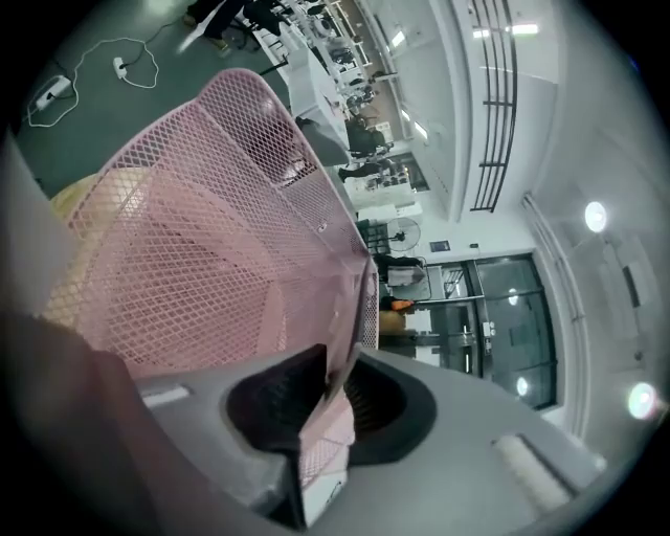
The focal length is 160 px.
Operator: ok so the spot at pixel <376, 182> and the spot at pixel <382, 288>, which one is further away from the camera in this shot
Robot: the spot at pixel <376, 182>
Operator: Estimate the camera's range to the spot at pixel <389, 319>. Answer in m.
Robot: 3.35m
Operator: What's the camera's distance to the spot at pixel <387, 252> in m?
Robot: 3.81m
